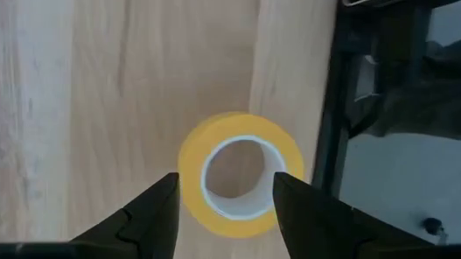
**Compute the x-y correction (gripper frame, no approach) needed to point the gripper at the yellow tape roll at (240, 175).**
right 1.4 cm and down 2.4 cm

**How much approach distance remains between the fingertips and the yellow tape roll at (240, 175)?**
5.0 cm

